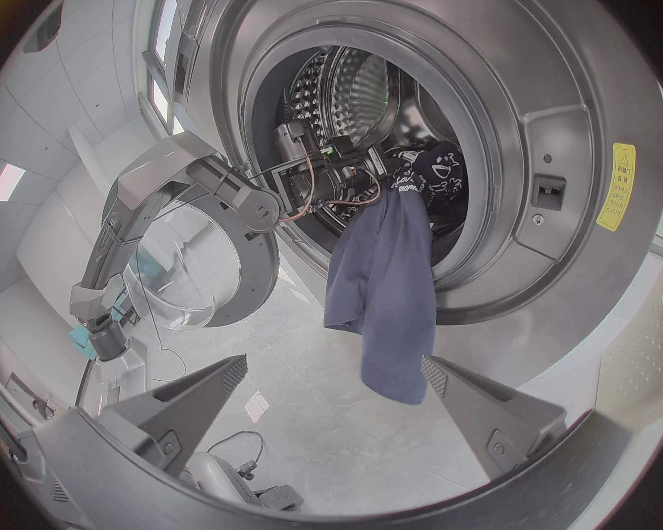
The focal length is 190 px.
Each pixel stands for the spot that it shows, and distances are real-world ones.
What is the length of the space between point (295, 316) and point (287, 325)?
0.049 metres

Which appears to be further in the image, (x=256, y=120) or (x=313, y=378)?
(x=313, y=378)

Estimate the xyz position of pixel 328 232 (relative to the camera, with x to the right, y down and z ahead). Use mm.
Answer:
(-5, -63, 359)

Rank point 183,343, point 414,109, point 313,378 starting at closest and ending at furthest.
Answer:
1. point 414,109
2. point 313,378
3. point 183,343

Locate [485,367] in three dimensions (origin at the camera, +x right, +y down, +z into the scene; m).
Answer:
(0.263, 0.178, 0.239)

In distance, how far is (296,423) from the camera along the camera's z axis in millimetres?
429

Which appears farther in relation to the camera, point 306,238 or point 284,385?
point 284,385

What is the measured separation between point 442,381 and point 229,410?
77.5 centimetres

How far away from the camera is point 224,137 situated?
9.94 inches

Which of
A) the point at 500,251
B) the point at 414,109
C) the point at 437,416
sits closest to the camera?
the point at 500,251

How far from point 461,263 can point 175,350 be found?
1449mm

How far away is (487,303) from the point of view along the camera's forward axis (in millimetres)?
163

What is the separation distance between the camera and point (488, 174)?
0.090 m

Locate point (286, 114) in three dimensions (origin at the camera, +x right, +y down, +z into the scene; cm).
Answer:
(-6.3, -21.3, 21.6)

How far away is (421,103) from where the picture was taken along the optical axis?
10.07 inches

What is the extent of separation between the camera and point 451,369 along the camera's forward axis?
71 mm

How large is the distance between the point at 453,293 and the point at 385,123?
1.199 ft

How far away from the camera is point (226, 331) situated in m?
0.851

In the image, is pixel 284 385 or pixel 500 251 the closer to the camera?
pixel 500 251

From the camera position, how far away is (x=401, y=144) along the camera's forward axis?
351 mm

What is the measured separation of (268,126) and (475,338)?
1.336 feet

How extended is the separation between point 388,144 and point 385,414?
641 mm

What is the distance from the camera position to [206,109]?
8.34 inches
